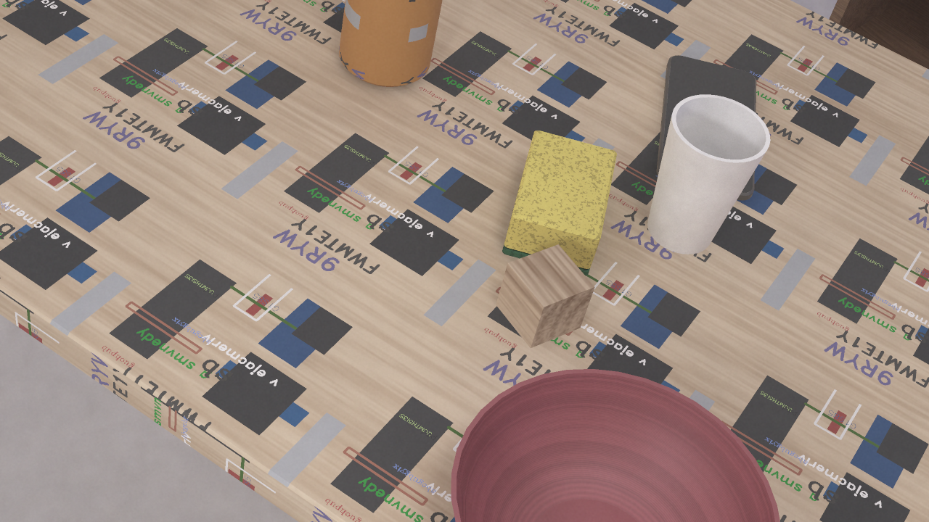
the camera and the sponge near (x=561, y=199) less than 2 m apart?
Yes

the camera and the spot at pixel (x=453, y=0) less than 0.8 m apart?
No

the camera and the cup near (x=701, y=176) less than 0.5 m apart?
No

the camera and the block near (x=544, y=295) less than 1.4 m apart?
Yes

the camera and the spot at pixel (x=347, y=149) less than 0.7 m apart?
No

